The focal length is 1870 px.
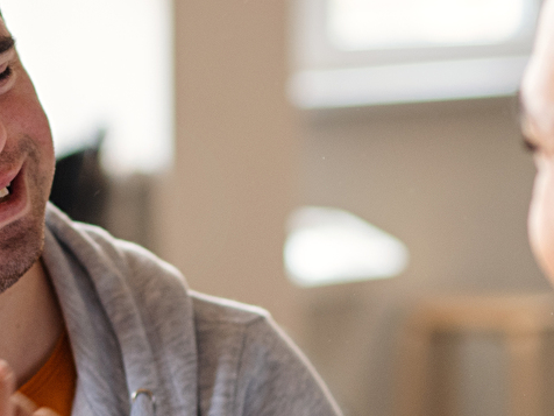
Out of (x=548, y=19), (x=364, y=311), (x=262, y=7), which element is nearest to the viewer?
(x=548, y=19)

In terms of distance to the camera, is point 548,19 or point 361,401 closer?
point 548,19

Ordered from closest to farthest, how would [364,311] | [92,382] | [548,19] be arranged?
1. [548,19]
2. [92,382]
3. [364,311]

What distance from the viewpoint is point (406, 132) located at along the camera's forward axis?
429 centimetres

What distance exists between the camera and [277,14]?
329cm

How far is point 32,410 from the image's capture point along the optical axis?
3.19 feet

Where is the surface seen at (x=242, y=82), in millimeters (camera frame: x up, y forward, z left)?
(219, 3285, 61)

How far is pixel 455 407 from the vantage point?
4279mm

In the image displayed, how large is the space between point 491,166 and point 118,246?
3.16 m

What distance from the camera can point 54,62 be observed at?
3.39 m

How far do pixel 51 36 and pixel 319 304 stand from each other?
903mm

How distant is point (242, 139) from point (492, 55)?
5.14 feet

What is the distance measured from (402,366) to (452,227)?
1.18 ft

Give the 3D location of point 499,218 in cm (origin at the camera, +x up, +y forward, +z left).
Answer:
(-3, 450, -52)

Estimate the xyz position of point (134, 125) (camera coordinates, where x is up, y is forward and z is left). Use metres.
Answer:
(0.14, 3.26, 0.25)

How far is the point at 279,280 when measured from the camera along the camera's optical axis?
3382 millimetres

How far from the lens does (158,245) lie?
3.25 m

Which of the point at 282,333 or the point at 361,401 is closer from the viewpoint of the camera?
the point at 282,333

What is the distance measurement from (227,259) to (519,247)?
55.7 inches

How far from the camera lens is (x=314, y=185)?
4.13m

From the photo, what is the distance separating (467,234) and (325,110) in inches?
22.8

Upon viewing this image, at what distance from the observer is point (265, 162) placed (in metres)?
3.34
